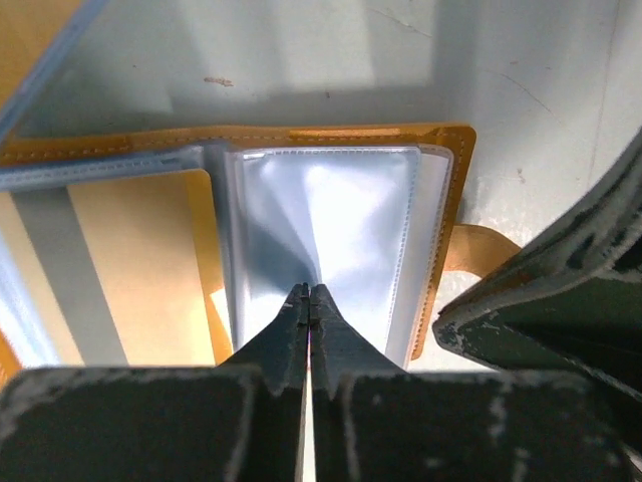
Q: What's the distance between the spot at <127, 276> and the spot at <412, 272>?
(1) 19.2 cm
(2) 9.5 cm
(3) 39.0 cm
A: 2
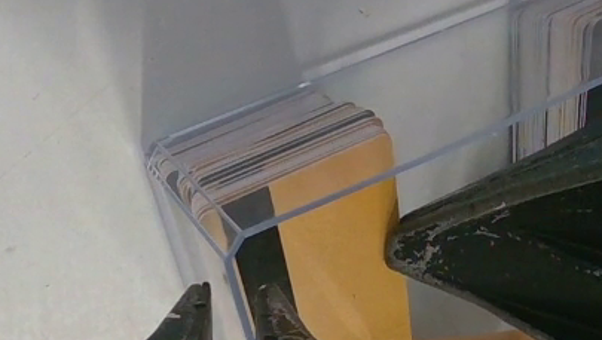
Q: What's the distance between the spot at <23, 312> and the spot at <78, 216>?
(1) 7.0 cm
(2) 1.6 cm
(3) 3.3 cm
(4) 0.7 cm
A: 3
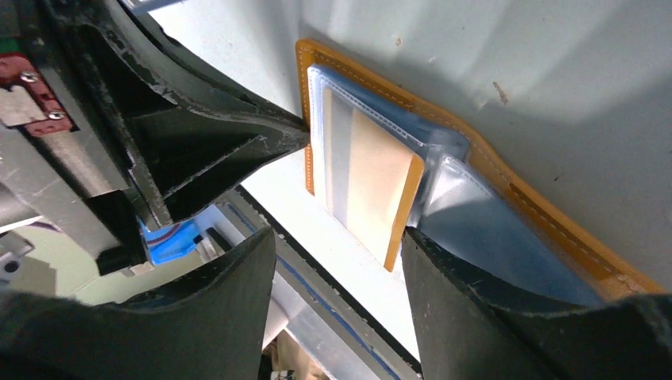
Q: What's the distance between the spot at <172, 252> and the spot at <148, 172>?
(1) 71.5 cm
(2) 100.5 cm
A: 1
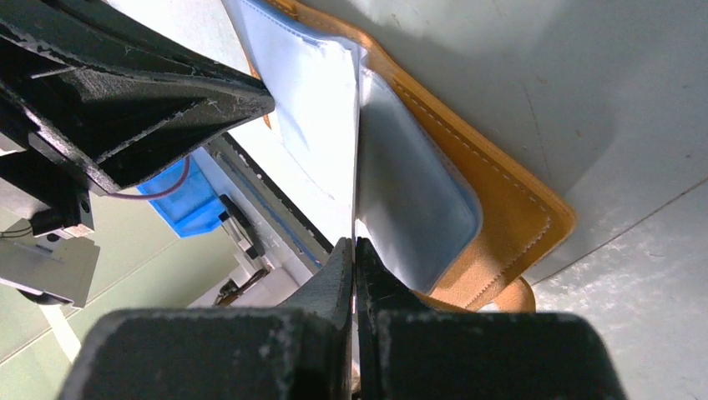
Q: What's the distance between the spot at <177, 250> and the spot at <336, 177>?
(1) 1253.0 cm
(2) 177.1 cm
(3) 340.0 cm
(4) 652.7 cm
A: 2
